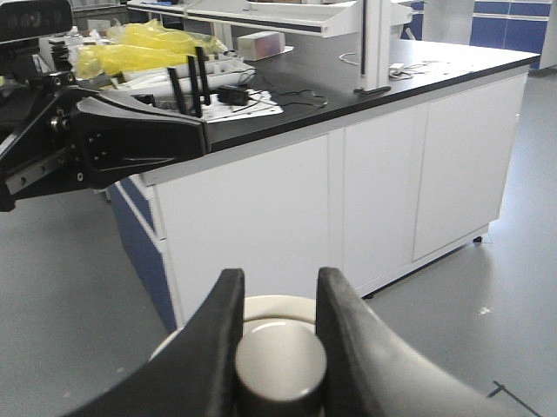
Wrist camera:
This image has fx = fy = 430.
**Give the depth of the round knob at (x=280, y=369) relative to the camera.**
The round knob at (x=280, y=369) sits about 0.09 m away.

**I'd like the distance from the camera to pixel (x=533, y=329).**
Around 1.43 m.

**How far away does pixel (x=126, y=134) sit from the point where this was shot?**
Looks like 0.27 m.

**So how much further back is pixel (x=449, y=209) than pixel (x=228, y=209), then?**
Roughly 0.55 m farther from the camera.

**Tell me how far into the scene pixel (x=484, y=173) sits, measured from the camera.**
Maybe 1.68 m.

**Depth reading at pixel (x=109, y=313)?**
Roughly 1.62 m from the viewpoint.

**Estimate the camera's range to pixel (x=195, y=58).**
Roughly 1.15 m.

